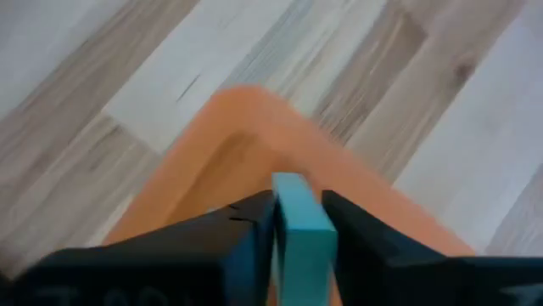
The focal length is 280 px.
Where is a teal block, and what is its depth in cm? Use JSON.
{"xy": [299, 234], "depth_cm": 7.3}
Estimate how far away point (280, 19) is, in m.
0.186
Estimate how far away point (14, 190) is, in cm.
15.9
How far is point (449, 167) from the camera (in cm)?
20.5
